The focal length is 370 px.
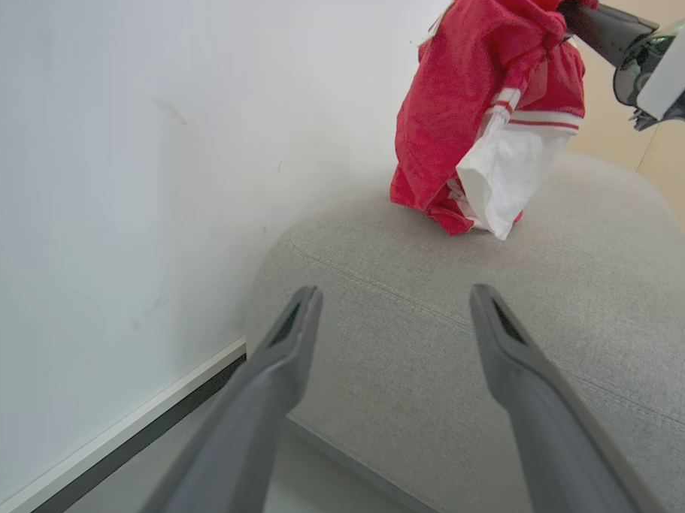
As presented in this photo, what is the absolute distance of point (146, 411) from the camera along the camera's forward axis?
50.6cm

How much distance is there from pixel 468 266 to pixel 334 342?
158 millimetres

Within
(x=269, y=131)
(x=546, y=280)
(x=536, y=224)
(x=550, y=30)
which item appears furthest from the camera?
(x=269, y=131)

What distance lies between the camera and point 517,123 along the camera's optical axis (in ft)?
1.10

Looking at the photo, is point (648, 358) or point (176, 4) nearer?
point (648, 358)

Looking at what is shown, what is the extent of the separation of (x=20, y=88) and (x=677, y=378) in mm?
573

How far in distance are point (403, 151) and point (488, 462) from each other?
0.33 meters

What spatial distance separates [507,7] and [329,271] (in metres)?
0.28

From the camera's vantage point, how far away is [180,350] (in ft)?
1.76

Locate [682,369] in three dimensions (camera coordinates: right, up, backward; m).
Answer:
(0.289, -0.097, -0.271)

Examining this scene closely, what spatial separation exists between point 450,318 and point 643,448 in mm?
181

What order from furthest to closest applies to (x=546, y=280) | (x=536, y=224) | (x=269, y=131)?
(x=269, y=131)
(x=536, y=224)
(x=546, y=280)

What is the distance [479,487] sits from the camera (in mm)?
327

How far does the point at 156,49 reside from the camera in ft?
1.21

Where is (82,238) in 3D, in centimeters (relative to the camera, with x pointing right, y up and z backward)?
(-24.8, 1.7, -37.7)

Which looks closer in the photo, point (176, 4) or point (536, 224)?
point (176, 4)

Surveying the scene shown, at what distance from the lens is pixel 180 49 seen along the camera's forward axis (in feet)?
1.28

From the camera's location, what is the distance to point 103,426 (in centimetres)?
47.0

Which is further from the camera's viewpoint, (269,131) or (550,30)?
(269,131)

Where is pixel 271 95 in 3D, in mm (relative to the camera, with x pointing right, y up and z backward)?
(-93, 214, -505)

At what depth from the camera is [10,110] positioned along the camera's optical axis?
300mm

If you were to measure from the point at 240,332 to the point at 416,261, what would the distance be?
37.5cm

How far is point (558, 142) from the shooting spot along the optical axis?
0.34 metres
